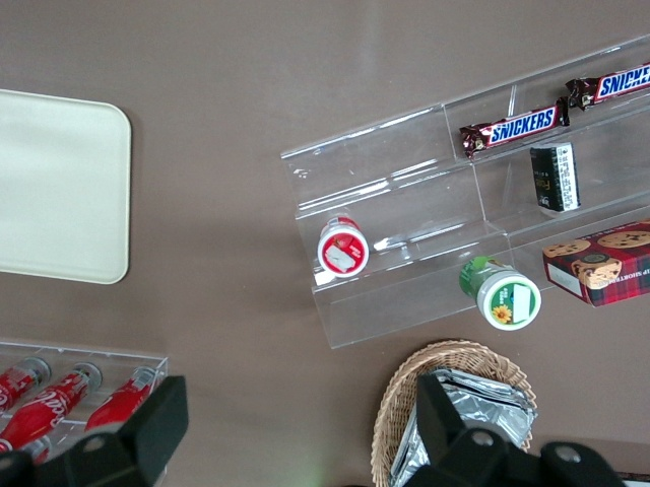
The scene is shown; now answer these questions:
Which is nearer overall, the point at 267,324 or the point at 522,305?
the point at 522,305

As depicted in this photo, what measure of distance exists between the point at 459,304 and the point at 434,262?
10.0 cm

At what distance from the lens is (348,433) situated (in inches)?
25.24

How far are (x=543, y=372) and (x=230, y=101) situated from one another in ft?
2.00

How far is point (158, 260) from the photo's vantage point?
59.1 centimetres

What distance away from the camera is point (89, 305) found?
61.1cm

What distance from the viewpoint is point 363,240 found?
394mm

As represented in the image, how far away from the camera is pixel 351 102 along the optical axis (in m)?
0.54

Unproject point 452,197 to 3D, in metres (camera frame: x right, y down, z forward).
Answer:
(0.171, -0.061, 0.568)

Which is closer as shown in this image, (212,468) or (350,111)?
(350,111)

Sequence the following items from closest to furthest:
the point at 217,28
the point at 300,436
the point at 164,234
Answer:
the point at 217,28 → the point at 164,234 → the point at 300,436

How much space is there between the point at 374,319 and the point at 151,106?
1.351 feet

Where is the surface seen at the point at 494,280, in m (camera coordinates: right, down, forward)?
(0.143, 0.035, 0.355)

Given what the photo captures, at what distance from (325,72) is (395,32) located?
102mm

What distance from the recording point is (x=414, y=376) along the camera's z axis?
591mm

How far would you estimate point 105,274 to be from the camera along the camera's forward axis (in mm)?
597

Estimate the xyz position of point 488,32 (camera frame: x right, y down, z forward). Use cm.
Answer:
(20.1, -26.7, 52.2)

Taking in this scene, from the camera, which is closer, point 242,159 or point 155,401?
point 155,401

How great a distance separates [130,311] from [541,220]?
1.958 ft

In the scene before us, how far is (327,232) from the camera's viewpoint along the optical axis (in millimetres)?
406

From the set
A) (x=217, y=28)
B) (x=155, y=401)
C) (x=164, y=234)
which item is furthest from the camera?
(x=164, y=234)

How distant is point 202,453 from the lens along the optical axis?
2.160 ft

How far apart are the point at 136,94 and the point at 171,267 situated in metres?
0.24
